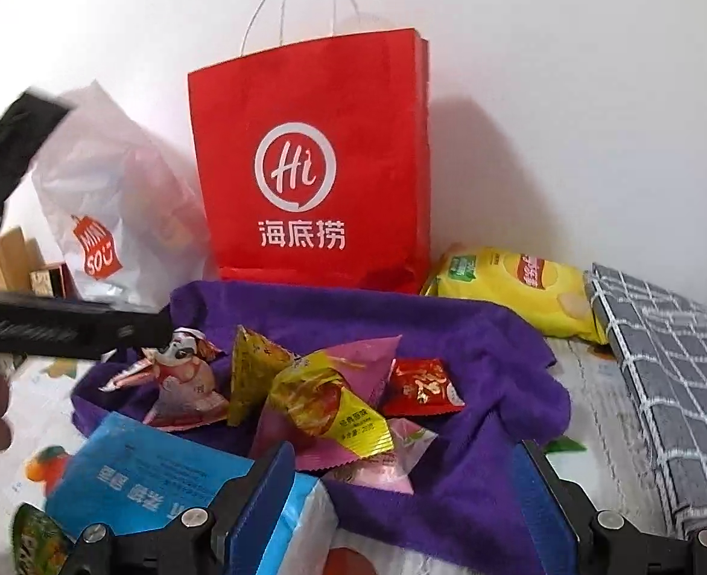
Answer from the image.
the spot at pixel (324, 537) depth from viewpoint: 151 mm
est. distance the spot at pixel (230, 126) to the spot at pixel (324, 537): 341 mm
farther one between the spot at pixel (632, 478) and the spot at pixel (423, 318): the spot at pixel (423, 318)
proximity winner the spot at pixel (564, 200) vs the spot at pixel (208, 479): the spot at pixel (208, 479)
